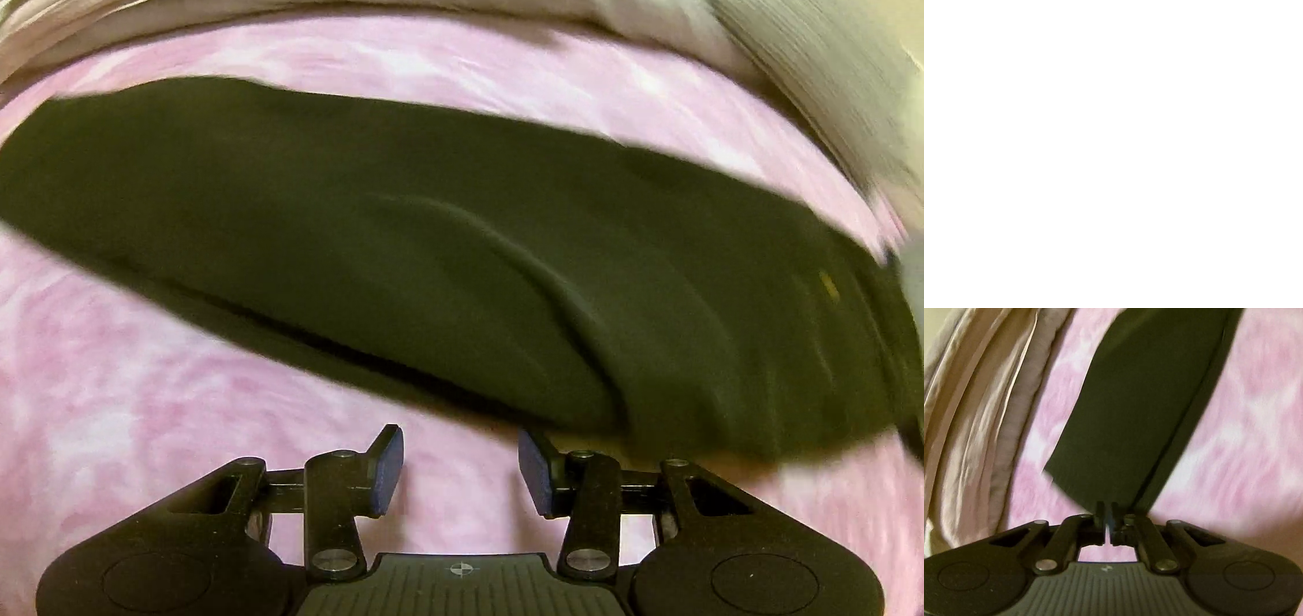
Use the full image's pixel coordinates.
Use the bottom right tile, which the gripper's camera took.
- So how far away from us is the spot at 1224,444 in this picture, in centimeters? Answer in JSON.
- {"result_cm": 16.6}
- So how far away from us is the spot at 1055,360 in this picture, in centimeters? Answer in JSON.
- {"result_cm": 38.5}
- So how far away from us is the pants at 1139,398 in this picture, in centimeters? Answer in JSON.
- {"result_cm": 22.0}
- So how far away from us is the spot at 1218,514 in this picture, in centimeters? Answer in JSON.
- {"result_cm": 15.6}
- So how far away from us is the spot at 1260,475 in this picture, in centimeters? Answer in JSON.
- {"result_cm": 14.1}
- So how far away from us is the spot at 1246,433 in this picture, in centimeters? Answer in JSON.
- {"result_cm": 15.6}
